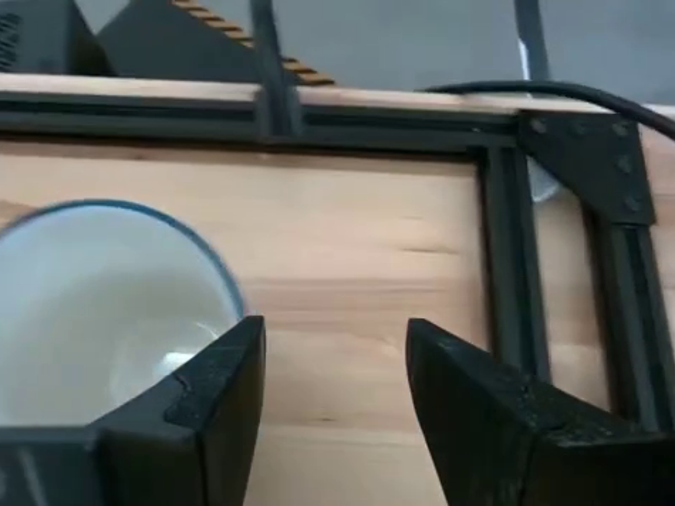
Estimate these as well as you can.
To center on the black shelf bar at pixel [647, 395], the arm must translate right.
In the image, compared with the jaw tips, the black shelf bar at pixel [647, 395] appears lower.
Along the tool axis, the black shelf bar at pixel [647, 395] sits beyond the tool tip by 0.056 m.
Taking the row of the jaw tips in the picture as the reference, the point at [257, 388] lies below it.
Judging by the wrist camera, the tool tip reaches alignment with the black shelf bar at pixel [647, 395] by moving down.
